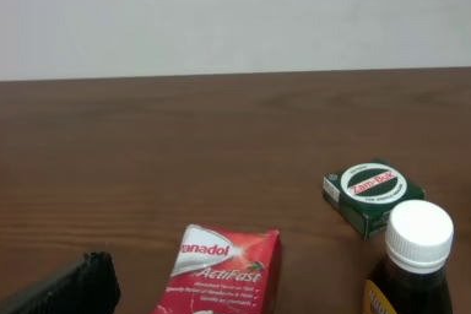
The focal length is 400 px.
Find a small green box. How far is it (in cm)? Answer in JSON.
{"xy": [367, 194], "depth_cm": 33.4}
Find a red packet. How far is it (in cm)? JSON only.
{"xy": [216, 288], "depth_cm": 24.5}
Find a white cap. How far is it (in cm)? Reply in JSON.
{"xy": [420, 232], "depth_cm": 18.0}
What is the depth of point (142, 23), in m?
0.604
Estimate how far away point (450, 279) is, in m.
0.289
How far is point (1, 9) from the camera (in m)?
0.603
